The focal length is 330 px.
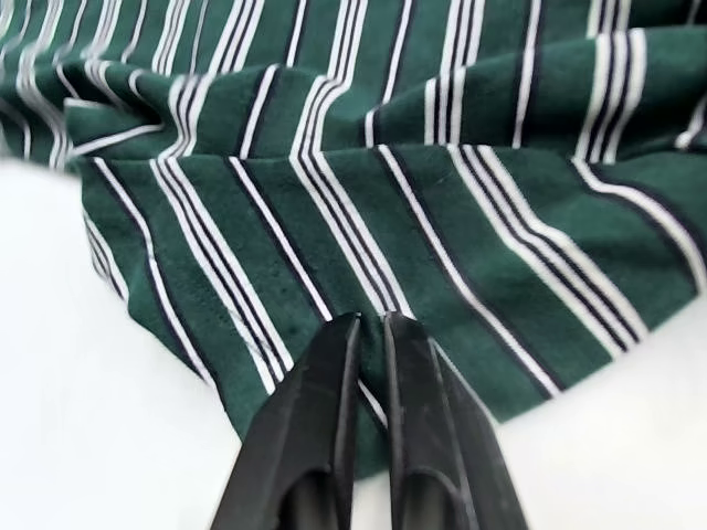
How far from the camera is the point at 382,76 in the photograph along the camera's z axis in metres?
0.110

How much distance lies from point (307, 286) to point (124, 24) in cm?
14.8

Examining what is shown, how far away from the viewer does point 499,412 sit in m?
0.087

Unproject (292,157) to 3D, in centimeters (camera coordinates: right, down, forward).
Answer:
(-2.3, -4.4, 11.3)

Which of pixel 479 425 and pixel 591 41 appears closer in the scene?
pixel 479 425

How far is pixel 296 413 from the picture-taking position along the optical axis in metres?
0.061

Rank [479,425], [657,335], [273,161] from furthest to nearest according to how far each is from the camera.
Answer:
[273,161] > [657,335] > [479,425]

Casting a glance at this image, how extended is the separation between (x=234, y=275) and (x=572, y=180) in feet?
0.340

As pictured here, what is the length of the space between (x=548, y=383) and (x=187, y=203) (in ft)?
0.413

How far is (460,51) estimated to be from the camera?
0.101 metres

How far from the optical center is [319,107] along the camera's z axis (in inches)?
4.43

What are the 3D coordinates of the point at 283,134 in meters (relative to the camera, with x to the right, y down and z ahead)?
(-0.027, -0.053, 0.115)

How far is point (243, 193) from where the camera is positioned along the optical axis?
11.4 centimetres

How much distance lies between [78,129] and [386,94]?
12.3 centimetres

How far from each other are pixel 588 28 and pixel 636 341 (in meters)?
0.084

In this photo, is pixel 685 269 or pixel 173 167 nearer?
pixel 685 269

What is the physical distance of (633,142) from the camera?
0.086 metres

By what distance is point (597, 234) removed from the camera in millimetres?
84

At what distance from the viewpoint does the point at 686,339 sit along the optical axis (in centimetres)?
8.7

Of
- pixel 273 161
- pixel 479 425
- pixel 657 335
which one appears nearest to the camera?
pixel 479 425

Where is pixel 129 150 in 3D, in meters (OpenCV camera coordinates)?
(-0.089, -0.053, 0.129)

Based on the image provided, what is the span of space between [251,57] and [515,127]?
0.098 m
